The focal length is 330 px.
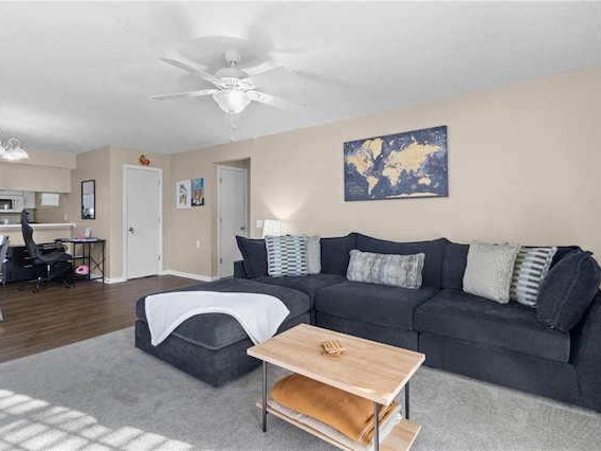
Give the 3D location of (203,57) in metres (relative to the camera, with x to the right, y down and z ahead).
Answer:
(-0.74, -1.28, 2.48)

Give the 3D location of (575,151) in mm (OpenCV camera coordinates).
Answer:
(2284, -612, 2725)

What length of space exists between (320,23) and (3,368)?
10.9 feet

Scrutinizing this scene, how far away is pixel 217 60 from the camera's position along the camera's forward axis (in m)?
2.54

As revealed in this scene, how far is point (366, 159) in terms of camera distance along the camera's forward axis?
385 cm

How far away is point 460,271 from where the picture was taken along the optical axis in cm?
295

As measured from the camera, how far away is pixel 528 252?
8.34ft

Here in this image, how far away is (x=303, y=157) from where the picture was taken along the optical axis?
4.44 m

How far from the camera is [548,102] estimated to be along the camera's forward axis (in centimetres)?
283

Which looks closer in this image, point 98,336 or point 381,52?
point 381,52

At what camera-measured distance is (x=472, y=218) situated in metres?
3.22

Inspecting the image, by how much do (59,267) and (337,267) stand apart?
16.1 ft

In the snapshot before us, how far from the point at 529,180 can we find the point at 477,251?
2.76 feet

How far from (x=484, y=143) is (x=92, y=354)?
3.96 m

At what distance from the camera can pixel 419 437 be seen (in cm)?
168

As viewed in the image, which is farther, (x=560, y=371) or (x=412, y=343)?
(x=412, y=343)

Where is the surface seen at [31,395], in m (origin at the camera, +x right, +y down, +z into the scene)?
(-1.71, 1.08, 2.05)

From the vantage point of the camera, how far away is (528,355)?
6.75 ft

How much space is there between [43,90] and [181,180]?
10.1 ft

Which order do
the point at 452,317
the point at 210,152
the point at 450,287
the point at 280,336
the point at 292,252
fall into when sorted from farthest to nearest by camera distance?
1. the point at 210,152
2. the point at 292,252
3. the point at 450,287
4. the point at 452,317
5. the point at 280,336

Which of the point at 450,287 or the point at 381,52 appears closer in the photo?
the point at 381,52

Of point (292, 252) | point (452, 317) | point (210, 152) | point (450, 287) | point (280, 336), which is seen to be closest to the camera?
point (280, 336)

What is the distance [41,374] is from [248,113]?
310 centimetres
